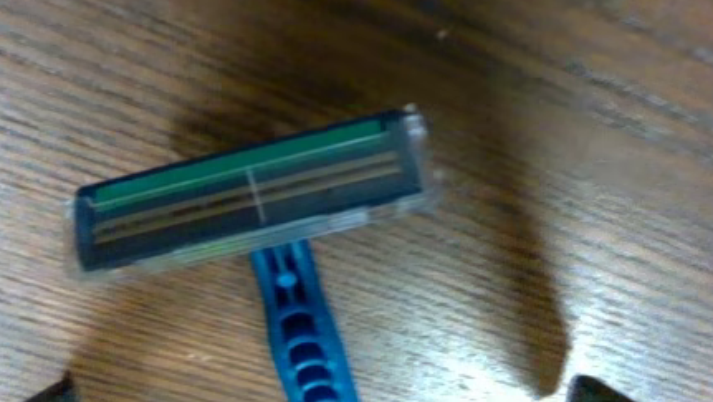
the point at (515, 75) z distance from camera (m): 0.08
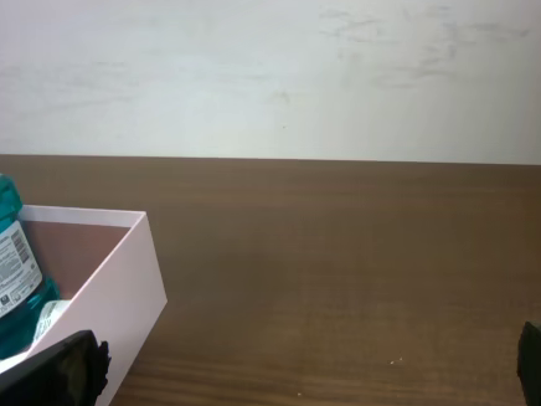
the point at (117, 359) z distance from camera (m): 0.28
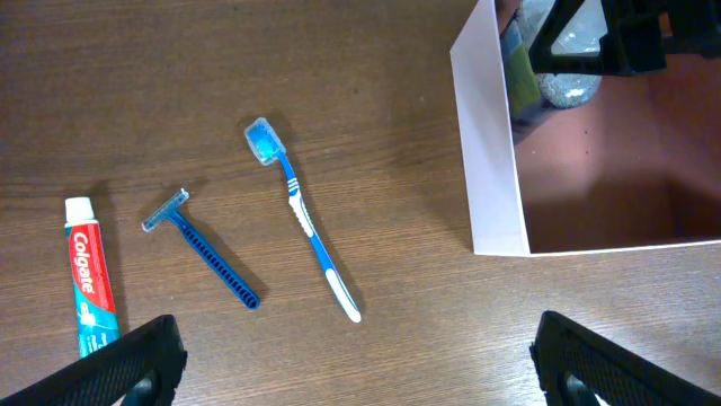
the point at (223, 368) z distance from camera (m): 0.30
